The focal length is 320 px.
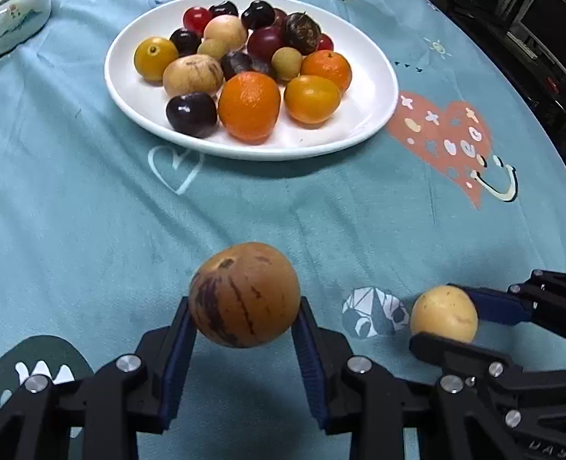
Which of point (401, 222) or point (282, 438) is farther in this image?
point (401, 222)

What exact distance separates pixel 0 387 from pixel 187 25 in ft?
1.126

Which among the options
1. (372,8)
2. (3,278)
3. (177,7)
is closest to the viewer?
(3,278)

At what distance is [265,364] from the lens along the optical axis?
16.2cm

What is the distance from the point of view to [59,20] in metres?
0.274

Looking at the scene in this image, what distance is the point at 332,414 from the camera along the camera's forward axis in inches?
2.69

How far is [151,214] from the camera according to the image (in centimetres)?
18.6

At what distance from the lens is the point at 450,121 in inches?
11.28

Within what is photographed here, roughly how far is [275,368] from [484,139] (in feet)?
1.037

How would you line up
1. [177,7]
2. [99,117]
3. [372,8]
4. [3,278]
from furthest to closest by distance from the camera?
[372,8] → [177,7] → [99,117] → [3,278]

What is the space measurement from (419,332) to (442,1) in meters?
1.412

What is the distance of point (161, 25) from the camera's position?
0.828ft

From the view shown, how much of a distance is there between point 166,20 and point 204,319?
0.303m

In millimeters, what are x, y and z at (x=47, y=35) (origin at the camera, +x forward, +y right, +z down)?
(257, -286, -248)

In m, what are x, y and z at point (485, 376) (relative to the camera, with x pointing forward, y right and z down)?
(0.103, 0.088, 0.062)

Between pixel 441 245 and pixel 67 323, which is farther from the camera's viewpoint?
pixel 441 245

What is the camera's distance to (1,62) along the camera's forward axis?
0.227 meters

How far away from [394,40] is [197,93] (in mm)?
302

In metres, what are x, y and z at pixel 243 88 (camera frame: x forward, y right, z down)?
(0.185, -0.023, -0.090)

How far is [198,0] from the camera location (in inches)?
10.63

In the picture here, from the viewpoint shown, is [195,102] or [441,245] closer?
[195,102]

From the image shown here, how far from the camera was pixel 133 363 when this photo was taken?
7.4cm

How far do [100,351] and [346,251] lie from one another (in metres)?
0.161
